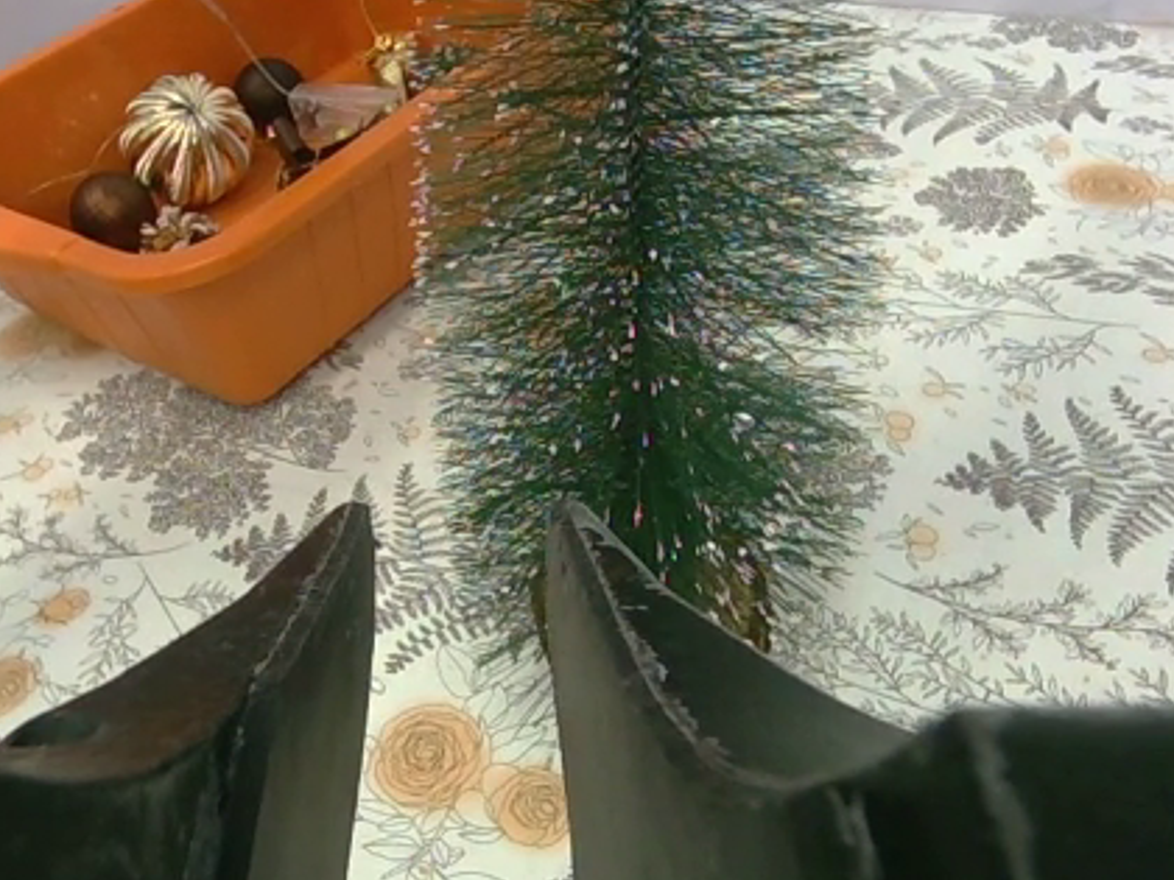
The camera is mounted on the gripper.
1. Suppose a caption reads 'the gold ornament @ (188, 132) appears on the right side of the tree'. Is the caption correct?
no
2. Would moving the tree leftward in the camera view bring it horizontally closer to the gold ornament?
yes
